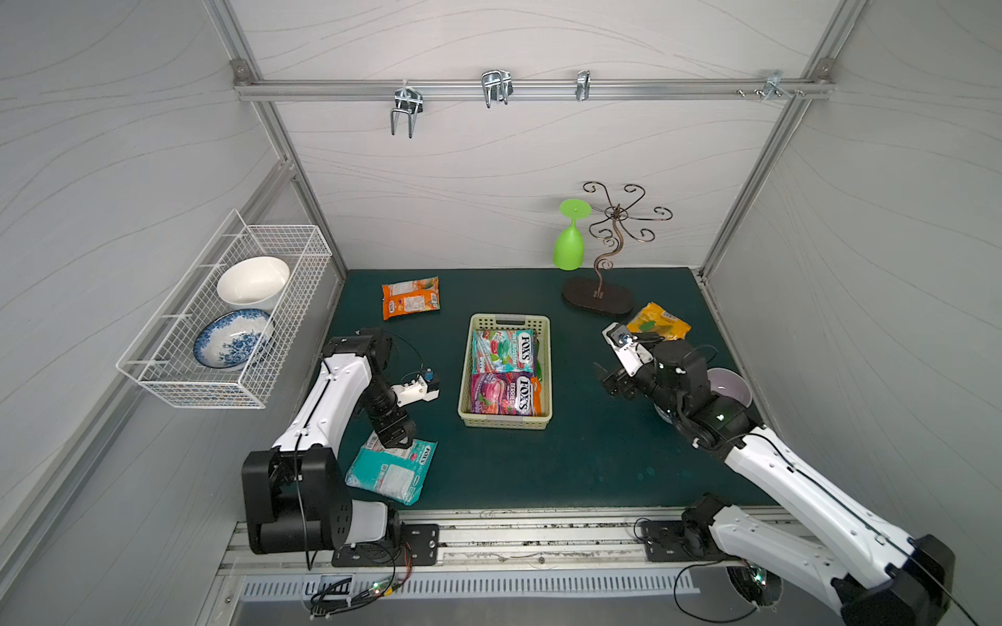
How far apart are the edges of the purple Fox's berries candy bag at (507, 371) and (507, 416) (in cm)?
10.8
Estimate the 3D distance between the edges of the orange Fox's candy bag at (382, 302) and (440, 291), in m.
0.174
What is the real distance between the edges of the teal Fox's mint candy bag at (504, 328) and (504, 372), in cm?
12.0
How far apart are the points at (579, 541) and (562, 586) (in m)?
0.085
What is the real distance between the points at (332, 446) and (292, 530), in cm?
9.2
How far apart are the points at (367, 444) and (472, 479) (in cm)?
25.0
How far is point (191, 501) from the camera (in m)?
0.664
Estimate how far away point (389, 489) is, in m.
0.799
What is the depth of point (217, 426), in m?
0.724
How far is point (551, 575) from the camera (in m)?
0.721
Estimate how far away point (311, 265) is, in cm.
74.8
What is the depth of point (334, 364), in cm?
56.2
